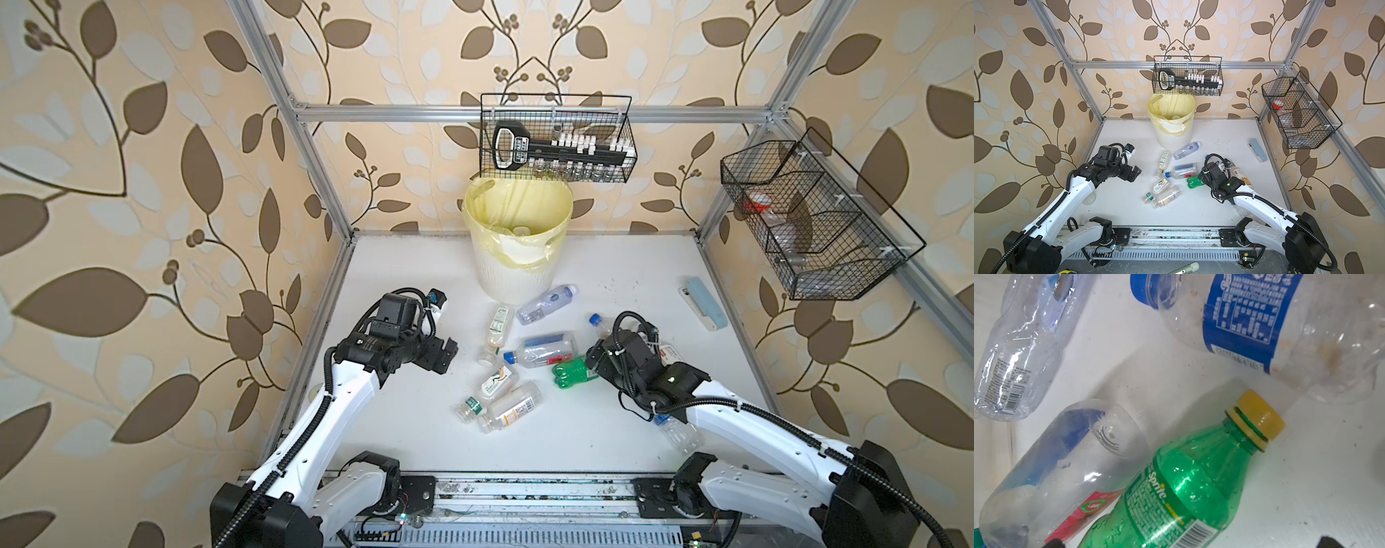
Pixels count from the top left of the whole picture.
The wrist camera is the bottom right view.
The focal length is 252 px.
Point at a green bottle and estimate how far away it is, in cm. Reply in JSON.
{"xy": [1174, 501], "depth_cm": 13.7}
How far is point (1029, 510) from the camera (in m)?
0.179
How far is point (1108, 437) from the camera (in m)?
0.178
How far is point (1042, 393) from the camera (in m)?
0.260
